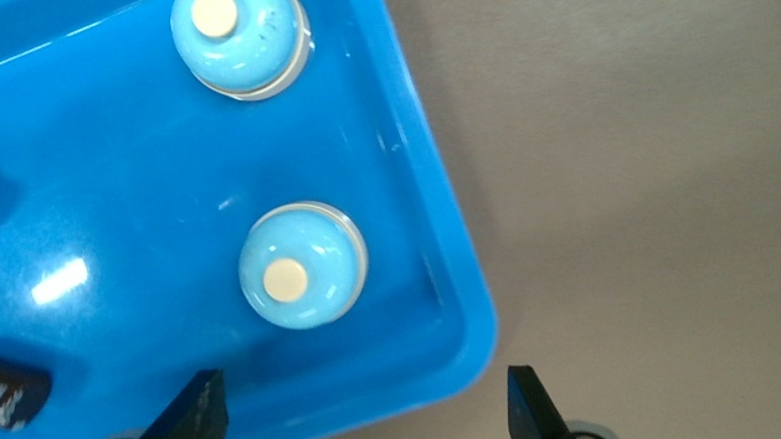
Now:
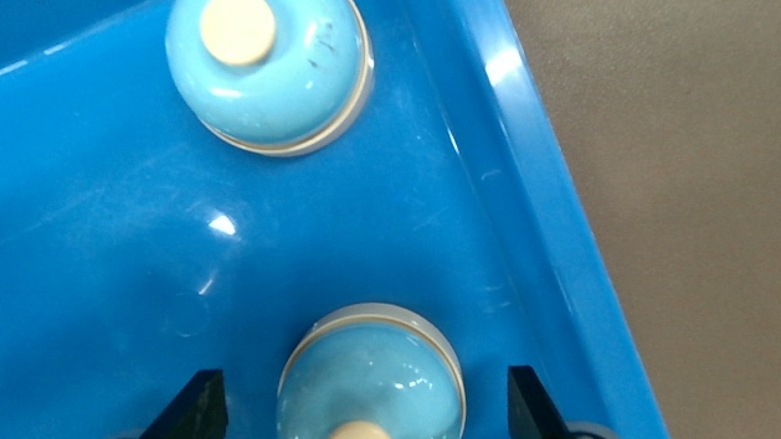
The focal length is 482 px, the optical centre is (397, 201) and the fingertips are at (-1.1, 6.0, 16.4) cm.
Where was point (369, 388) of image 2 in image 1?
[296, 243]
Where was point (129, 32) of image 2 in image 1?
[144, 14]
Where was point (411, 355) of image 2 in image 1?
[328, 230]
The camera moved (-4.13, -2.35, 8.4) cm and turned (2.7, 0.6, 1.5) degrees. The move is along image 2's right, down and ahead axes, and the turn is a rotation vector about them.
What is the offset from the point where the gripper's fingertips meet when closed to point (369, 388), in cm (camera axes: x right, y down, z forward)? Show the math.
Match in image 1: (296, 243)
Lens distortion: small
Without the rotation = (296, 243) rotated by (-2.7, -0.6, -1.5) degrees = (292, 269)
Shift in y = 269 - 388 = -119 px
Pixels from centre = 269 - 201 = 68 px
Depth = (focal length * move down - pixels from centre * move ahead) / shift = (482 * (-2.35) - 68 * 8.4) / (-119) = (-1132.7 - 571.2) / (-119) = -1703.9 / (-119) = 14.3 cm
Right of the camera = (x - centre x) * depth / focal length = (369 - 397) * 14.3 / 482 = -0.8 cm
Down from the camera = (y - centre y) * depth / focal length = (388 - 201) * 14.3 / 482 = 5.5 cm
From the fingertips = (right, down, depth) - fingertips = (-0.8, 5.5, 14.3) - (-1.1, 6.0, 16.4) = (0.3, -0.5, -2.1) cm
Would closing now pinch that exact spot? yes
